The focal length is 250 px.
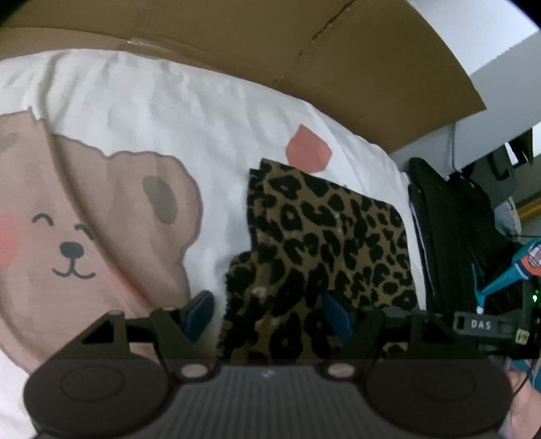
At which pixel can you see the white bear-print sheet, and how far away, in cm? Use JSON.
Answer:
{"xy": [151, 111], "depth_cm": 16.2}

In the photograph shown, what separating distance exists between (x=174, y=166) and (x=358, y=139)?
0.262 m

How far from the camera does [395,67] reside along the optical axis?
0.757ft

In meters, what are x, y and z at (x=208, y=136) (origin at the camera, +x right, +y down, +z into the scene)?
(-0.048, -0.082, 0.188)

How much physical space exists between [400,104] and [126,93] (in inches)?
13.14

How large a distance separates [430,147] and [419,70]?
0.605 feet

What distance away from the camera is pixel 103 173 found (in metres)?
0.132

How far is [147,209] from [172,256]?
3.4cm

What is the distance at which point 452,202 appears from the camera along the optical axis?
1.339 feet

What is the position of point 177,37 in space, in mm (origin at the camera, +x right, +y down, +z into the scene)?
(-113, -247, 220)

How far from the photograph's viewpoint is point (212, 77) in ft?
0.727

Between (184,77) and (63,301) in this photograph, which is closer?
(63,301)

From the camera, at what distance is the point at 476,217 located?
1.495 feet

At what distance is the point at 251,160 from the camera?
0.203m

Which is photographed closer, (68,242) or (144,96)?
(68,242)

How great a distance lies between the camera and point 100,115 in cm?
13.8

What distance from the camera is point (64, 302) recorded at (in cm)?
9.7
